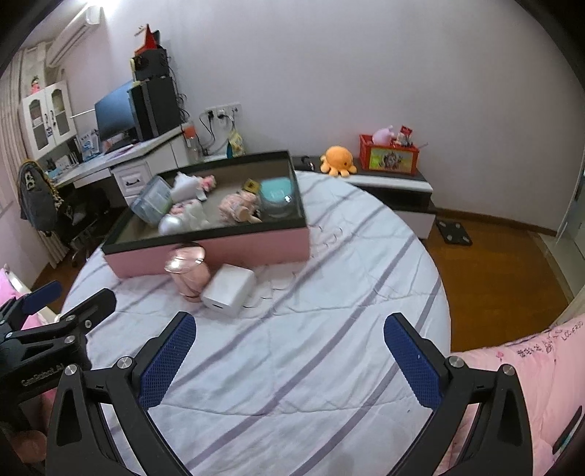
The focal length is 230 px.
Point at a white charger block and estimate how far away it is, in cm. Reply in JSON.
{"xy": [227, 289], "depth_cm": 21.9}
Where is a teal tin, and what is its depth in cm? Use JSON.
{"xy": [280, 195], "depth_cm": 30.7}
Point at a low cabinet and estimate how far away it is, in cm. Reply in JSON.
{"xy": [387, 183], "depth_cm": 105.3}
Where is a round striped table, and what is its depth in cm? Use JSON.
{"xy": [329, 347], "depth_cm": 18.4}
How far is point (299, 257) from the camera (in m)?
0.262
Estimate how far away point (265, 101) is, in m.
1.159
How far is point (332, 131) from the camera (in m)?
1.242
